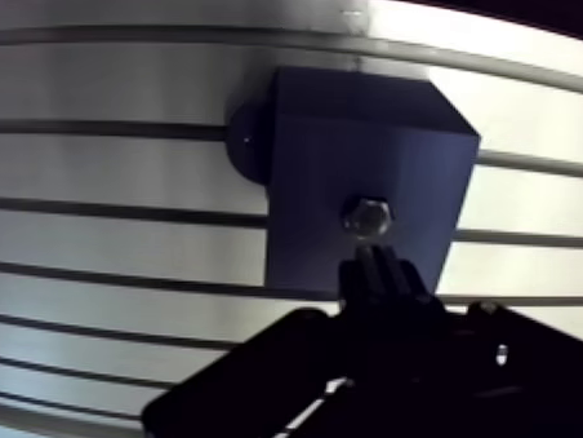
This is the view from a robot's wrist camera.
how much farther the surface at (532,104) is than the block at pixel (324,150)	0.061 m
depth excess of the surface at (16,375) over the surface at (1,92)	0.122 m
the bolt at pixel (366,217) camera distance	0.181 m
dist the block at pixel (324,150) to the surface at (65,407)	0.341 m
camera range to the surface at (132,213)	0.270 m
